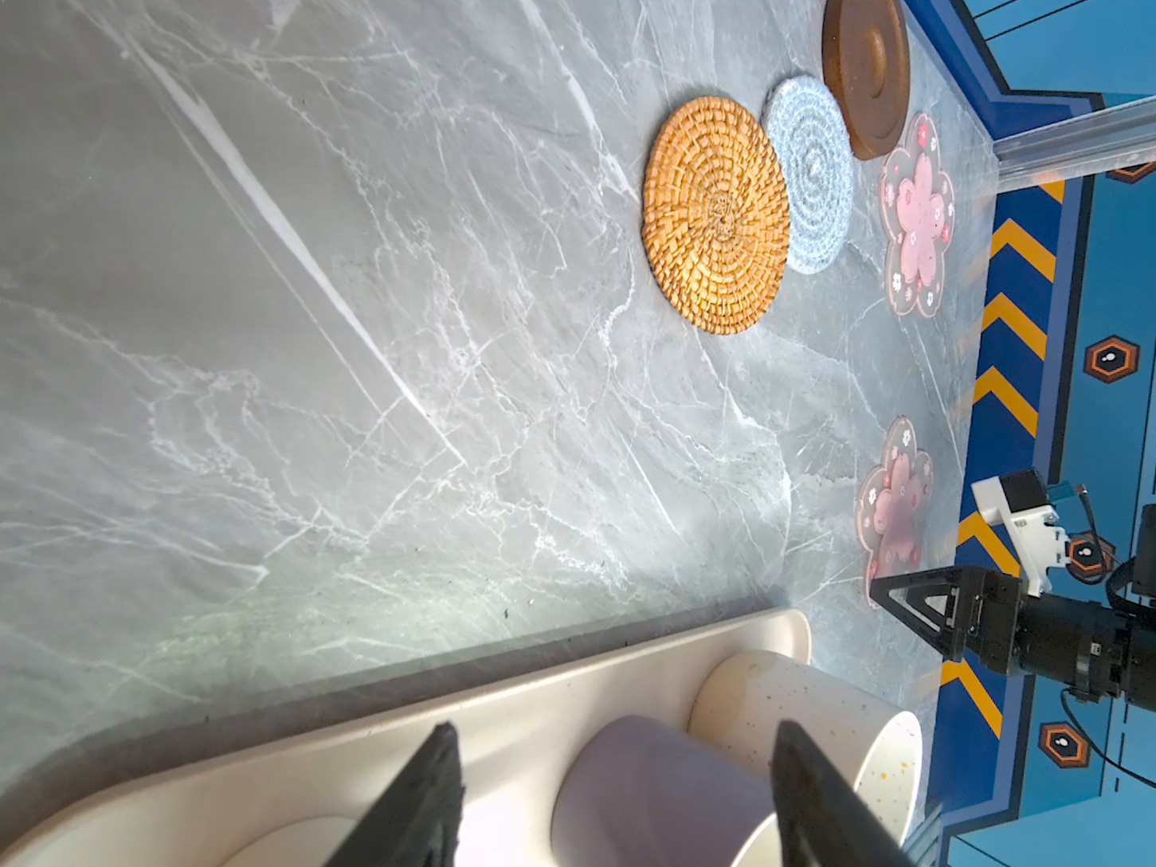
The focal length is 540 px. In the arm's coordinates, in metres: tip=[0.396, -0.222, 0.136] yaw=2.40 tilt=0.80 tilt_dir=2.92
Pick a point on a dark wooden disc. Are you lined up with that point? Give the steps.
Dark wooden disc: at (863, 14)
Going straight down, the gripper lands at: (374, 580)
Gap right in the image ≈ 0.311 m
Gap up in the image ≈ 0.288 m
Image right, in the arm's axes = (cos(yaw), sin(yaw)) = (cos(2.40), sin(2.40)) = (-0.737, 0.675)
Image up, in the arm's axes = (-sin(yaw), cos(yaw)) = (-0.675, -0.737)
Move = gap right × image right + gap up × image up = 0.311 × (-0.737, 0.675) + 0.288 × (-0.675, -0.737) = (-0.424, -0.002) m
Target = tip + move = (0.396, -0.222) + (-0.424, -0.002) = (-0.028, -0.224) m
Length of the move = √((-0.424)² + (-0.002)²) = 0.424 m
Lined up (within 0.02 m)? 0.424 ≥ 0.02, so no
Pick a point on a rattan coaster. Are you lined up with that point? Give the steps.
Rattan coaster: at (714, 187)
Going straight down, the gripper lands at: (374, 580)
Gap right in the image ≈ 0.166 m
Gap up in the image ≈ 0.155 m
Image right, in the arm's axes = (cos(yaw), sin(yaw)) = (cos(2.40), sin(2.40)) = (-0.737, 0.675)
Image up, in the arm's axes = (-sin(yaw), cos(yaw)) = (-0.675, -0.737)
Move = gap right × image right + gap up × image up = 0.166 × (-0.737, 0.675) + 0.155 × (-0.675, -0.737) = (-0.227, -0.002) m
Target = tip + move = (0.396, -0.222) + (-0.227, -0.002) = (0.169, -0.224) m
Length of the move = √((-0.227)² + (-0.002)²) = 0.227 m
Lined up (within 0.02 m)? 0.227 ≥ 0.02, so no
